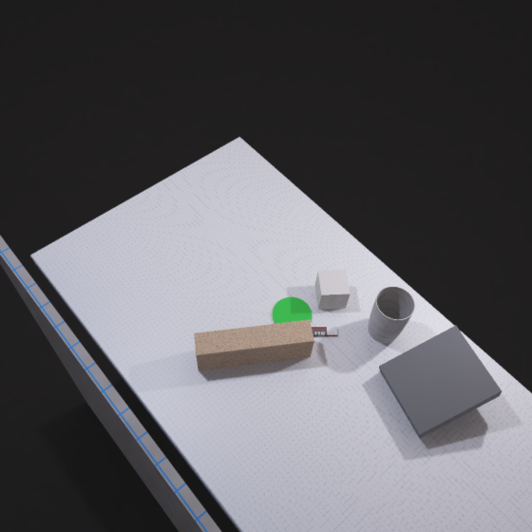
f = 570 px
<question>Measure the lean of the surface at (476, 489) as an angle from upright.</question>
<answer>Approx. 90°.</answer>
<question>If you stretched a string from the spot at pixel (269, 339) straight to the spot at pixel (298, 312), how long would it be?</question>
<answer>Approx. 15 cm.</answer>
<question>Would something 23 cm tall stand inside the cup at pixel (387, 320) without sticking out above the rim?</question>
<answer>No.</answer>
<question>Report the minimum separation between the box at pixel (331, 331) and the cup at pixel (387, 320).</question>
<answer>Approx. 7 cm.</answer>
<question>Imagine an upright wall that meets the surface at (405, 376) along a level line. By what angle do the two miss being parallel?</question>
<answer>Approx. 73°.</answer>
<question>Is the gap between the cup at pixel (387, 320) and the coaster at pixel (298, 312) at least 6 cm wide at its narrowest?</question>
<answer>Yes.</answer>
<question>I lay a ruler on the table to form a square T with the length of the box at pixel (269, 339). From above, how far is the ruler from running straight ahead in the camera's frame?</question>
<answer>Approx. 9°.</answer>
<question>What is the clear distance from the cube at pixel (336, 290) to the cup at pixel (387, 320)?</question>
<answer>Approx. 6 cm.</answer>
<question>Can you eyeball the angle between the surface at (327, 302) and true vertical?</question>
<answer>Approx. 0°.</answer>
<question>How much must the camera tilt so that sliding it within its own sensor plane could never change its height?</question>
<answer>Approx. 34°.</answer>
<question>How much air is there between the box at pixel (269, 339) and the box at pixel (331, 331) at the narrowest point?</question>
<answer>Approx. 1 cm.</answer>
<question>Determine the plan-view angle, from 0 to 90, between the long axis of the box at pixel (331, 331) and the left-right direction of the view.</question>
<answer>Approx. 2°.</answer>
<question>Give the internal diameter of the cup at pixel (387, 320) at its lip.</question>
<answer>Approx. 8 cm.</answer>
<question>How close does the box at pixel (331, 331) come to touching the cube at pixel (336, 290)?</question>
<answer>Approx. 5 cm.</answer>
